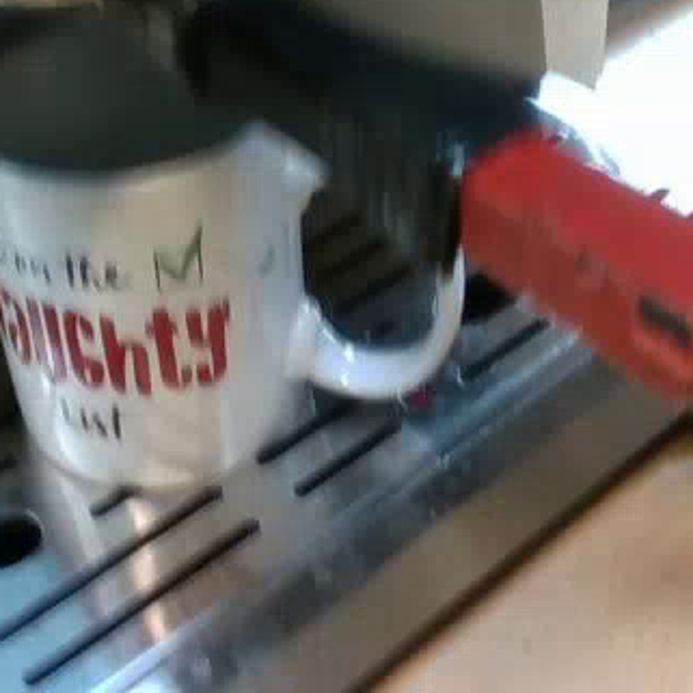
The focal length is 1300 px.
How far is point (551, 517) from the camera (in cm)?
37.5
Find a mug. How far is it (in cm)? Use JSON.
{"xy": [139, 208], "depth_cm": 29.0}
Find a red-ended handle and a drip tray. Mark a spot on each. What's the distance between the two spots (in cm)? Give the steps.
Red-ended handle: pixel (666, 294), depth ~ 18.0 cm
Drip tray: pixel (296, 575), depth ~ 32.5 cm
Gap across the image ~ 9.7 cm
Depth gap = 32.5 - 18.0 = 14.5 cm
Distance = sqrt(gap across the image**2 + depth gap**2) = sqrt(9.7**2 + 14.5**2) = 17.4 cm
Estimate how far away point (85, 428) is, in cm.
33.2
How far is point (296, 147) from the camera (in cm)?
23.2
